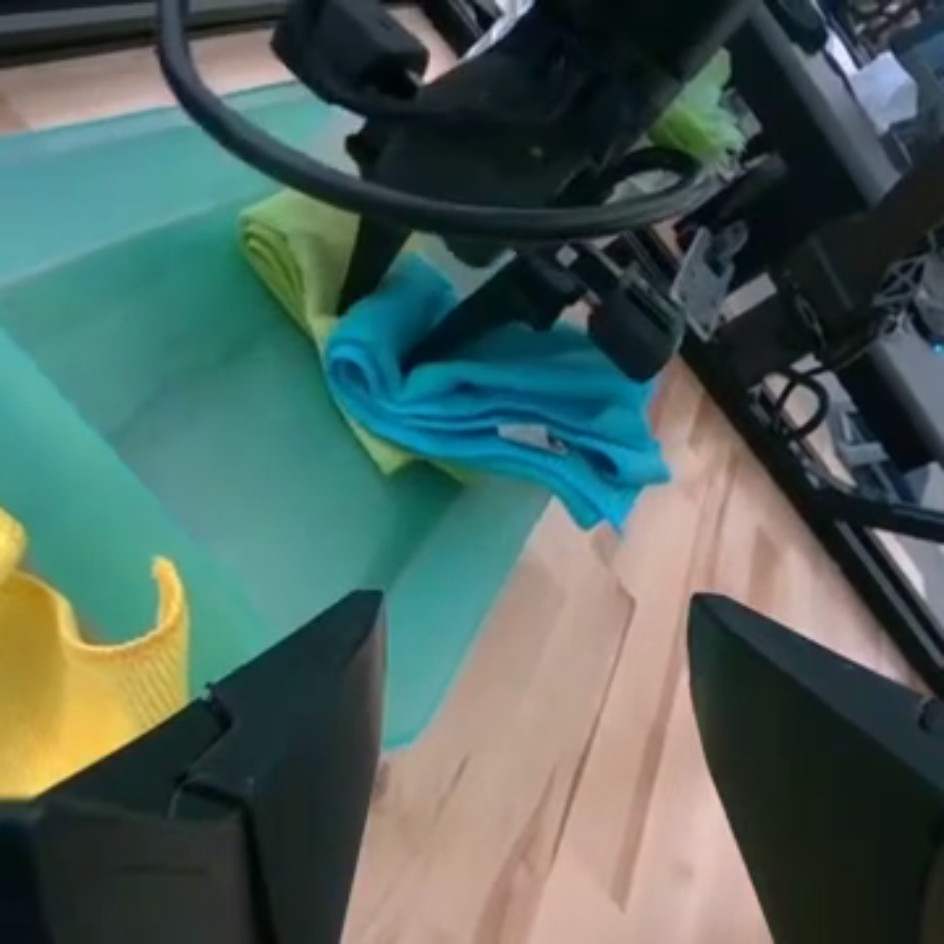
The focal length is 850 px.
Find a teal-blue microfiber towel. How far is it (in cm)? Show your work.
Position in the image: (525, 407)
Endpoints: (338, 320), (666, 468)
Apparent size = sqrt((666 - 338)^2 + (468 - 320)^2) = 360 px
Actual size: about 14.2 cm
Depth = focal length * actual size / apparent size = 850 * 14.2 / 360 = 33.5 cm
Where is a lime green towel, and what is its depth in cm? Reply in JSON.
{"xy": [696, 129], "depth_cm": 40.1}
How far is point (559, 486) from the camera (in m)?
0.33
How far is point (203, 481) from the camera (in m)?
0.29
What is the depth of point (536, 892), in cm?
31.6
